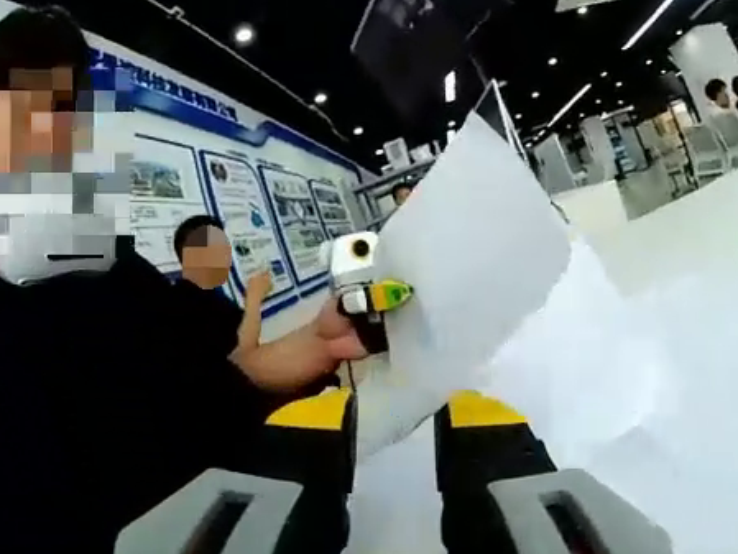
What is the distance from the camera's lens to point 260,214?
257.1 cm

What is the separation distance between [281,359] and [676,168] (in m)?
5.017

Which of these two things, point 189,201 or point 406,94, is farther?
point 189,201

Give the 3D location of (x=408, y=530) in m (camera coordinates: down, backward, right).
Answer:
(0.125, -0.135, 0.016)

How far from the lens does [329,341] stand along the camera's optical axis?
44.8 cm

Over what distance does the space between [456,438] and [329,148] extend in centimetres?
503.8

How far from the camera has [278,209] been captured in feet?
9.451

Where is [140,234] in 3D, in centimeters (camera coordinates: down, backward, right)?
(-16.8, -138.6, -109.7)

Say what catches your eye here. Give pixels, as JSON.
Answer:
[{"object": "lifted sheet", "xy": [462, 268]}]

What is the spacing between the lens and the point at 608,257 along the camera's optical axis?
1.329 feet

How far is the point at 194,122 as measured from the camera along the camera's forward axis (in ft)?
6.526

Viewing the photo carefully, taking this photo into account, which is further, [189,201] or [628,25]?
[628,25]

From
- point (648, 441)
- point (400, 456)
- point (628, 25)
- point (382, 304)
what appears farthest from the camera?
point (628, 25)

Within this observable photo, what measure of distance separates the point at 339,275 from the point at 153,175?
1.695 metres

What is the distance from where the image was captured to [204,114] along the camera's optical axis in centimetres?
213.2

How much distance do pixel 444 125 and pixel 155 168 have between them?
4515 mm

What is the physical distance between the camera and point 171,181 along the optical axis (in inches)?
66.31

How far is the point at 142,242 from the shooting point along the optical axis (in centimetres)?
138.5
